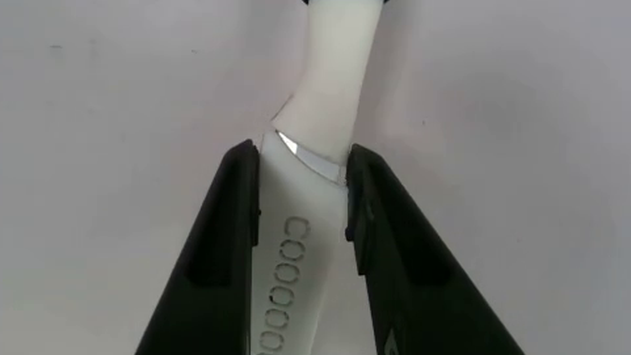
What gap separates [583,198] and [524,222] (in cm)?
2.0

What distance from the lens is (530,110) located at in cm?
14.5

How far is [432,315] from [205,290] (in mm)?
40

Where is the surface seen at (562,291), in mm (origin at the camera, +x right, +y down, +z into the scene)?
(87, 40, 162)

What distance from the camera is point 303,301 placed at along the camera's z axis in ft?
0.433

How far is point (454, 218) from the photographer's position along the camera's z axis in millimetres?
152

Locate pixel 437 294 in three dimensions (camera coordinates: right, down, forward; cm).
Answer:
(2.2, 2.1, 8.1)

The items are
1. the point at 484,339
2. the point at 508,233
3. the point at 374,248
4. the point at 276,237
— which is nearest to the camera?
the point at 484,339

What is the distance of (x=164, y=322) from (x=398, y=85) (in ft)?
0.339

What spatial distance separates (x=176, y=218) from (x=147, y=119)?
35 millimetres

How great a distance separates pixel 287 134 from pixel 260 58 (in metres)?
0.032

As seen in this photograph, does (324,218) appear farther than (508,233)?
No

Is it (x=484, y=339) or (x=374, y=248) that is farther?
(x=374, y=248)

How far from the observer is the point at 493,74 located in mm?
142

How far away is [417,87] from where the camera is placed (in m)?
0.142

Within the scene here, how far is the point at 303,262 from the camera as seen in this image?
0.420ft

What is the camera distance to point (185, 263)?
81 mm

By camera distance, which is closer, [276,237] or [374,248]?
[374,248]

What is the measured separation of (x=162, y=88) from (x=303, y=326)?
0.089 m

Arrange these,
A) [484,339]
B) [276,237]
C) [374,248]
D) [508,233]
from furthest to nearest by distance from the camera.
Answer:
[508,233] → [276,237] → [374,248] → [484,339]

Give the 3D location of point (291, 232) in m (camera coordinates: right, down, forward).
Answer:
(-0.007, 0.016, 0.124)

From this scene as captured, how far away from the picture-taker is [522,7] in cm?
13.8

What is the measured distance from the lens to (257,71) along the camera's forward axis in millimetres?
136
